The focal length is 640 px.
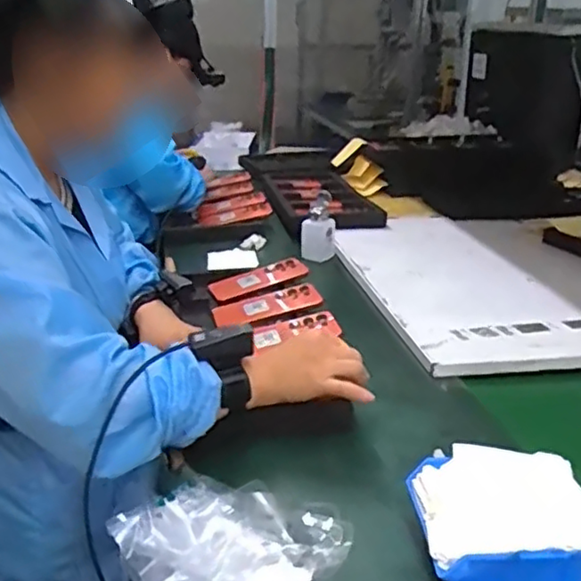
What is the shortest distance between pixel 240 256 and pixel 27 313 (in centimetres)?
70.4

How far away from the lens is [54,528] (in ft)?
2.641

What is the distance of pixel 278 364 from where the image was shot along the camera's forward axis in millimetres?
717

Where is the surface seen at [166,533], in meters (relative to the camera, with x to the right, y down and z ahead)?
(-0.114, 0.221, 0.586)

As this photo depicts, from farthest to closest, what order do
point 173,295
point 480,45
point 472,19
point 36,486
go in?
point 472,19 > point 480,45 > point 173,295 > point 36,486

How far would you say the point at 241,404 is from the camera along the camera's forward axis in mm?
717

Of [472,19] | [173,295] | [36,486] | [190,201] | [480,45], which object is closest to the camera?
[36,486]

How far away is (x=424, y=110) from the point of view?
2.829m

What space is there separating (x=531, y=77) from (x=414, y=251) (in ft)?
2.889

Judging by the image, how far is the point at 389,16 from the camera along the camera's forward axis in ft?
8.730

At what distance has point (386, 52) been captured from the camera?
106.91 inches

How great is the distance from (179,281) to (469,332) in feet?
1.413

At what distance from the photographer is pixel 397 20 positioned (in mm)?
2658

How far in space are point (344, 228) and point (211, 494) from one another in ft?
2.617

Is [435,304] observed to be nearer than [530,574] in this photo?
No

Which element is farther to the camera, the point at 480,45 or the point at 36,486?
the point at 480,45

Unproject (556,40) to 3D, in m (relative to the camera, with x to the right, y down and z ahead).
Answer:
(0.697, -0.657, 1.717)

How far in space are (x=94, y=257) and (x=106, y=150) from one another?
16.41 inches

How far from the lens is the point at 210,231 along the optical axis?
1357 mm

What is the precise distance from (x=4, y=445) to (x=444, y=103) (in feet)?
7.172

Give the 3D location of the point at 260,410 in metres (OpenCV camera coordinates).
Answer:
(-0.035, 0.138, 0.741)

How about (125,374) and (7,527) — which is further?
(7,527)

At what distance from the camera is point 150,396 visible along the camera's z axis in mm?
654
